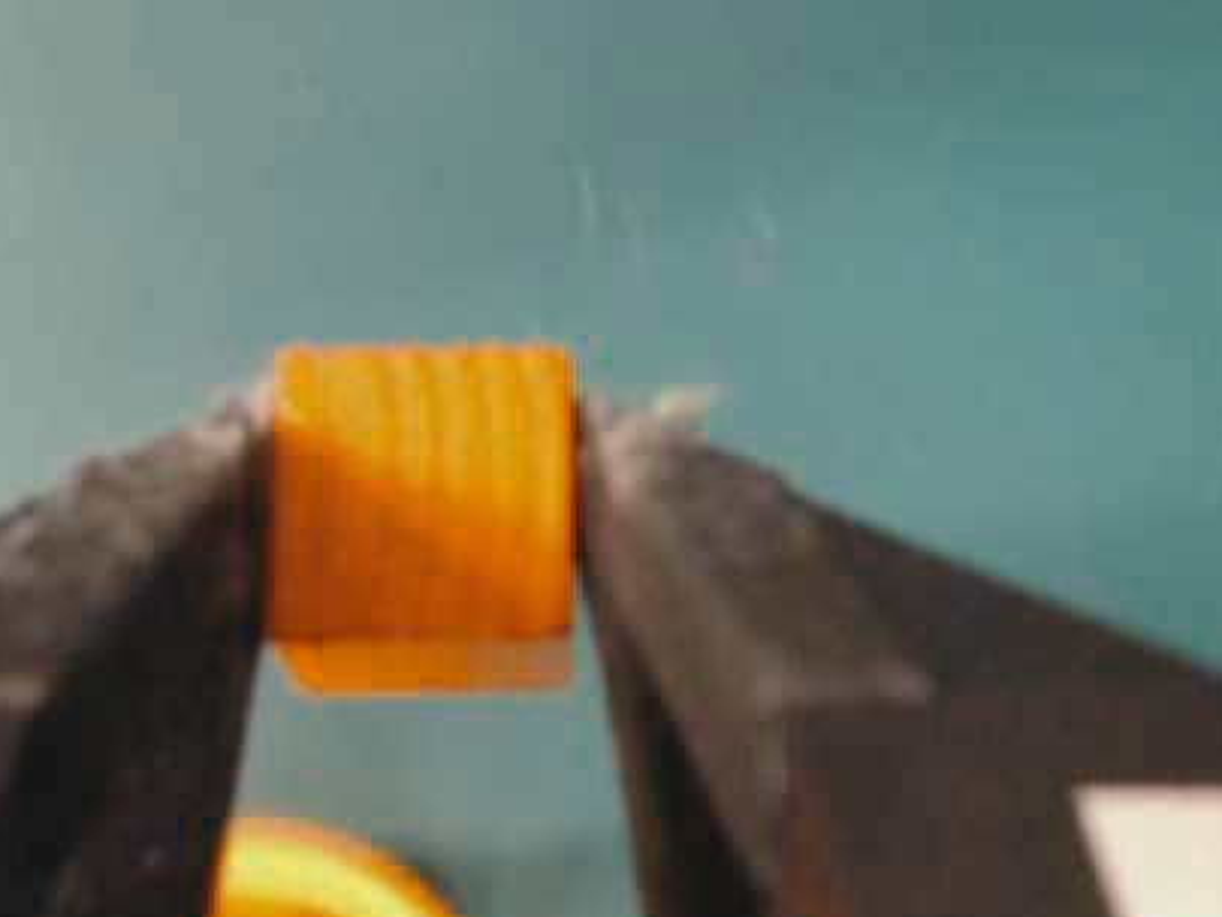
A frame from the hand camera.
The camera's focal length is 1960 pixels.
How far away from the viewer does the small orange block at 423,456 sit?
I'd say 13.8 cm.
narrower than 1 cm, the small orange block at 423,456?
Nope
